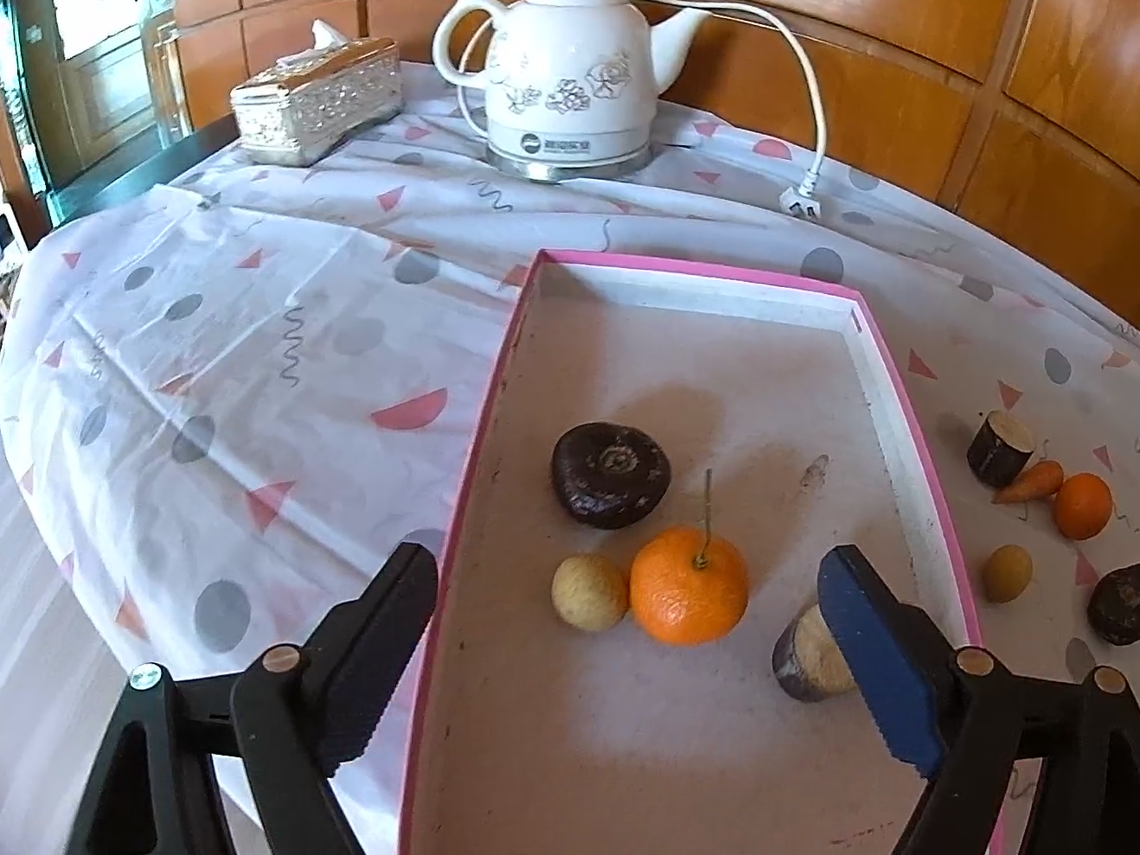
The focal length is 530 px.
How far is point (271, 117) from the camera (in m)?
0.384
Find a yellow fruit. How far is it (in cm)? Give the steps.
Pixel: (589, 596)
Endpoints: (551, 592), (627, 592)
Size in the image = 627 - 551 = 76 px
Actual size: about 2.5 cm
Depth = focal length * actual size / size in the image = 530 * 2.5 / 76 = 17.4 cm
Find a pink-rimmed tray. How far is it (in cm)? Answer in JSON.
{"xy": [613, 775], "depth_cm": 14.1}
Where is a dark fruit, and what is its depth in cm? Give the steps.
Pixel: (609, 470)
Endpoints: (551, 461), (666, 490)
Size in the image = sqrt((666 - 551)^2 + (490 - 461)^2) = 119 px
Actual size: about 4.5 cm
Depth = focal length * actual size / size in the image = 530 * 4.5 / 119 = 20.0 cm
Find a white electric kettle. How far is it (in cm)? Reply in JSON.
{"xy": [575, 76], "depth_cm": 34.7}
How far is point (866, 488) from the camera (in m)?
0.228
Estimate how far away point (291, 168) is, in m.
0.417
